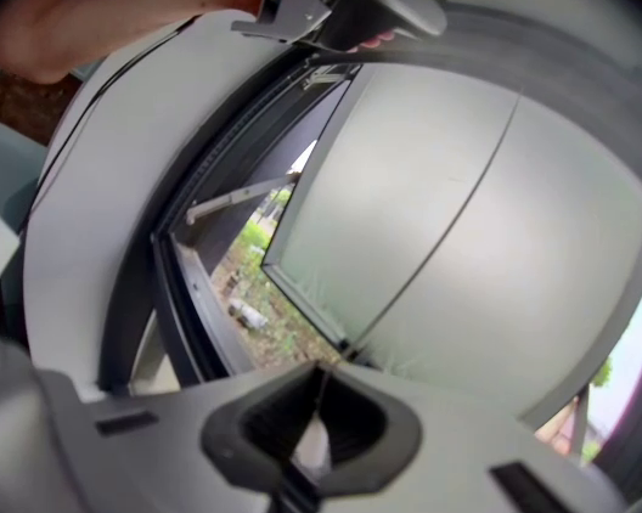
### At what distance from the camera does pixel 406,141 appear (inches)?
14.4 in

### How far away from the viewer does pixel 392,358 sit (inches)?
14.0 in

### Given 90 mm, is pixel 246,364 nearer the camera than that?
no

